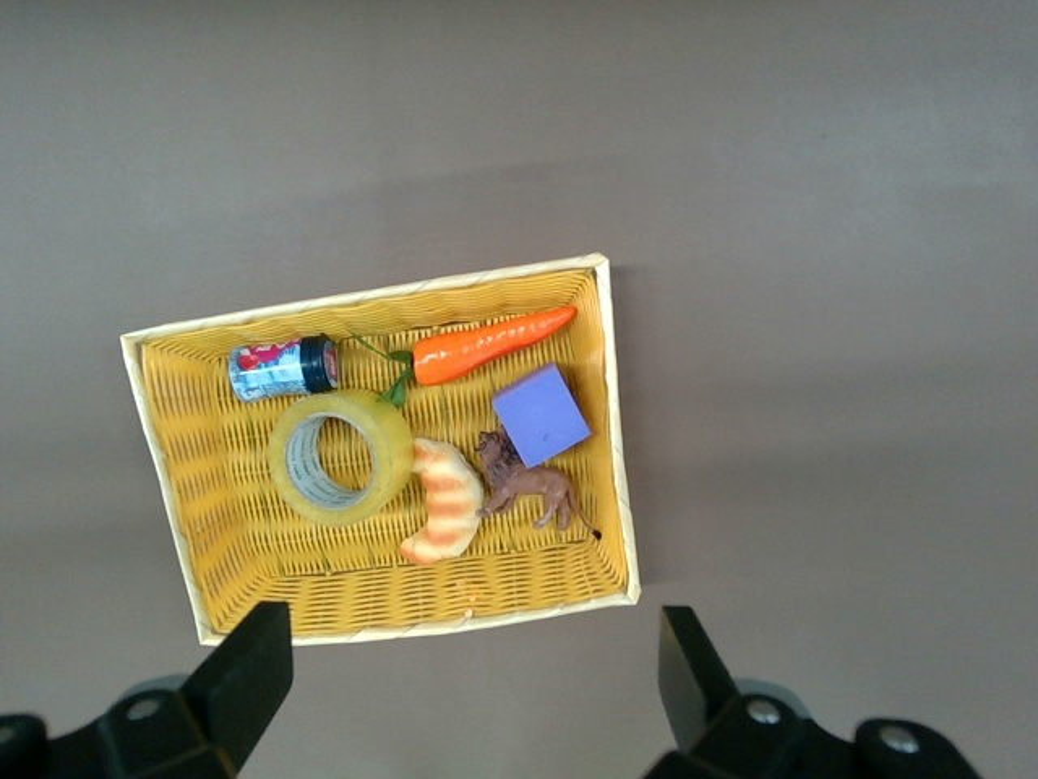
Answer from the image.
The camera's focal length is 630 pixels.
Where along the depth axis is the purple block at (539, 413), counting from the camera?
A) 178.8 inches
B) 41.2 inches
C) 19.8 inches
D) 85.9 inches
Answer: C
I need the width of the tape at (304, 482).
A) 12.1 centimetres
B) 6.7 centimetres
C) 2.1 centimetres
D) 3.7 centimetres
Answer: A
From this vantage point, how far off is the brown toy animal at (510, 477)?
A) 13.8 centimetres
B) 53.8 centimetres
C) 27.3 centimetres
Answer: B
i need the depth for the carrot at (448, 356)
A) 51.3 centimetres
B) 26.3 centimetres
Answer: A
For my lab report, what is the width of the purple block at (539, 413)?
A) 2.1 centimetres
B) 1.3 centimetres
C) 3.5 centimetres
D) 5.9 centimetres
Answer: D
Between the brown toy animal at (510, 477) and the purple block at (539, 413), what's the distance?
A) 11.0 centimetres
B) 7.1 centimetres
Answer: B
